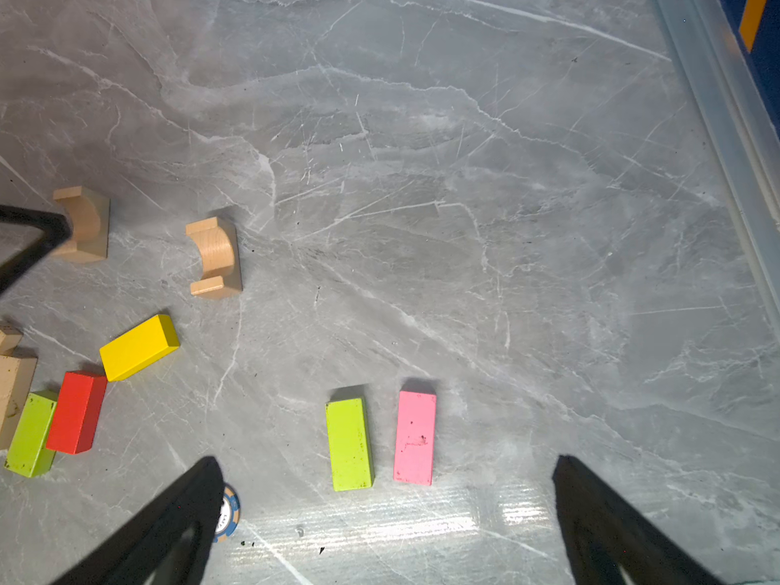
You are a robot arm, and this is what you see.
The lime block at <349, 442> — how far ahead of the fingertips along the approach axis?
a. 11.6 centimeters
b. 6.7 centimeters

a. 11.6 centimeters

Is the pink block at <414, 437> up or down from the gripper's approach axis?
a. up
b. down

b. down

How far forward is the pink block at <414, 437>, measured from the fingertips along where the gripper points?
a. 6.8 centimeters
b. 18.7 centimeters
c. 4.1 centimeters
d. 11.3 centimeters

d. 11.3 centimeters

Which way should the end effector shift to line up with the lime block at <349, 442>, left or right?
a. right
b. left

b. left

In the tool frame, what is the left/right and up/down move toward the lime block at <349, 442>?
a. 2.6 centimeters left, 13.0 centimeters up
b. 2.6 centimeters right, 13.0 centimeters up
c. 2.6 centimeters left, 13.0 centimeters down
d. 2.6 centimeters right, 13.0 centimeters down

c. 2.6 centimeters left, 13.0 centimeters down

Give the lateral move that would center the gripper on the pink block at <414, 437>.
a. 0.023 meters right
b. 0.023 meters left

a. 0.023 meters right

